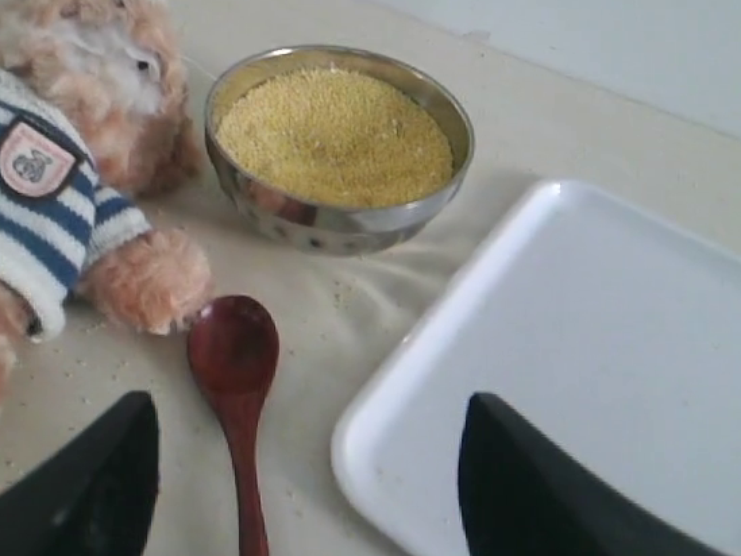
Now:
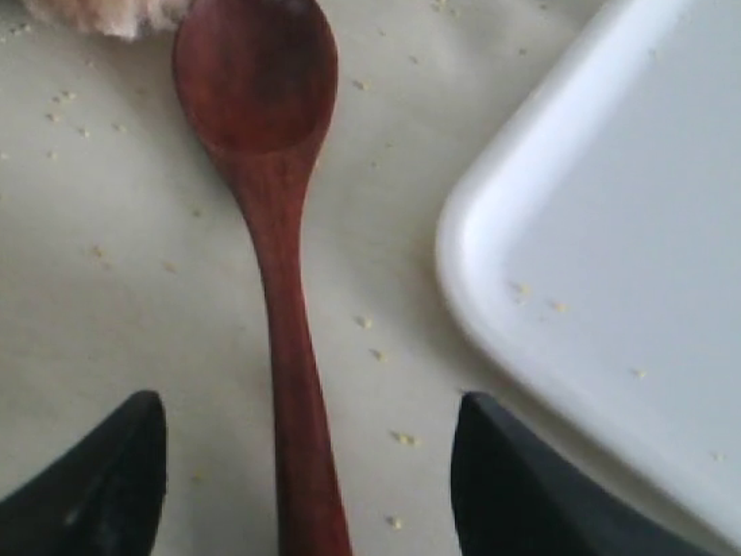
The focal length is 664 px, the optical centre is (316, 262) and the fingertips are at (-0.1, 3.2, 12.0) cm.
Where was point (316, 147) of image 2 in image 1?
[265, 391]
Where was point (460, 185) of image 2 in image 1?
[347, 410]
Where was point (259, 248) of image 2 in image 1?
[232, 451]
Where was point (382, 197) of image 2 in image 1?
[304, 419]
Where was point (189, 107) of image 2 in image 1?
[195, 370]
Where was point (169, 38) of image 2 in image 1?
[186, 334]
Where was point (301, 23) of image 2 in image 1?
[258, 324]
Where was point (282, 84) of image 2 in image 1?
[248, 357]
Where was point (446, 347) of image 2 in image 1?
[337, 508]
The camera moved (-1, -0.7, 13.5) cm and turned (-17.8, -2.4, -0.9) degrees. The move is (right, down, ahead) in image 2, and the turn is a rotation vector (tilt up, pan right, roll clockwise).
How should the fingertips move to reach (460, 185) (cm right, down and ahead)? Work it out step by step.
In image 1: (347, 410)
Lens distortion: small
With the camera's turn undone = (347, 410) rotated by (17.8, 2.4, 0.9) degrees = (374, 202)
Parallax in x = 374 - 460 = -86 px
Pixels from centre = 374 - 316 = 58 px
Depth = (focal length * move right - pixels from centre * move ahead) / parallax = (664 * (-1) - 58 * 13.5) / (-86) = (-664 - 783) / (-86) = -1447 / (-86) = 16.8 cm
Right of the camera = (x - centre x) * depth / focal length = (460 - 316) * 16.8 / 664 = 3.6 cm
Down from the camera = (y - centre y) * depth / focal length = (185 - 262) * 16.8 / 664 = -1.9 cm
From the fingertips = (right, down, depth) - fingertips = (3.6, -1.9, 16.8) - (-0.1, 3.2, 12.0) = (3.7, -5.1, 4.8) cm
Is that point where the fingertips would close? no
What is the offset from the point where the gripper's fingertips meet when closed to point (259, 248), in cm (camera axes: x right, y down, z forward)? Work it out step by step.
In image 1: (232, 451)
Lens distortion: small, but the shift is too small to rely on once the turn is undone
Estimated depth: about 15.9 cm
Right of the camera = (x - centre x) * depth / focal length = (259 - 316) * 15.9 / 664 = -1.4 cm
Down from the camera = (y - centre y) * depth / focal length = (248 - 262) * 15.9 / 664 = -0.3 cm
From the fingertips = (right, down, depth) - fingertips = (-1.4, -0.3, 15.9) - (-0.1, 3.2, 12.0) = (-1.3, -3.5, 3.9) cm
Is that point where the fingertips would close? no
